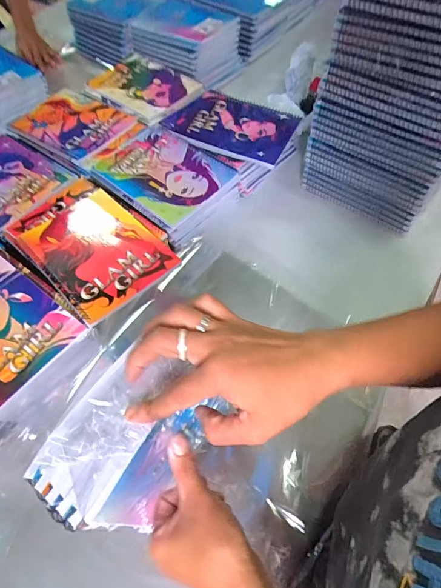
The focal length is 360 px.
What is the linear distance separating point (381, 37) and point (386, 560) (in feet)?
1.617

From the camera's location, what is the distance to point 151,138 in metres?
0.644

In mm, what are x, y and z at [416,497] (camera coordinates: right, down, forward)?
(117, 122, 218)

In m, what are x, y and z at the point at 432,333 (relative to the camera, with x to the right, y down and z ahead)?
(0.151, 0.028, 0.260)

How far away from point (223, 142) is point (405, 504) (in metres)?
0.572

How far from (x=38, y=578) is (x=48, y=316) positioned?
0.273 m

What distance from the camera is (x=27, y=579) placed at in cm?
36.6

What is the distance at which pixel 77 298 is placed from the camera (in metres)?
0.465

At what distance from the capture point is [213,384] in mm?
230

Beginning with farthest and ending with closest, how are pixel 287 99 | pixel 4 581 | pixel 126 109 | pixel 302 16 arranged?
pixel 302 16 → pixel 287 99 → pixel 126 109 → pixel 4 581

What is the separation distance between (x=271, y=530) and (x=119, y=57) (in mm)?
1013

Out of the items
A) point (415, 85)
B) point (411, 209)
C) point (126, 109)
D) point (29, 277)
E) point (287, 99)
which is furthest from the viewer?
point (287, 99)

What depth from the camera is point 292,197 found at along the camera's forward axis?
653 mm

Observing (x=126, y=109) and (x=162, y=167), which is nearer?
(x=162, y=167)

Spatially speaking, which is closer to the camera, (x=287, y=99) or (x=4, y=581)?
(x=4, y=581)

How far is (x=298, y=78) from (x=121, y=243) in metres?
0.549

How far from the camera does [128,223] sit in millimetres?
532

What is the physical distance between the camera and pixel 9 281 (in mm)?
484

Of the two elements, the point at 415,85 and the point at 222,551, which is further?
the point at 415,85

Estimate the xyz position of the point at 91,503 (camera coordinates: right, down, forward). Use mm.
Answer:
(-83, 136, 236)

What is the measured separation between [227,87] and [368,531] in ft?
2.878

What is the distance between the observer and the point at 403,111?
0.458 m

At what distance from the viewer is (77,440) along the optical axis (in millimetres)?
253
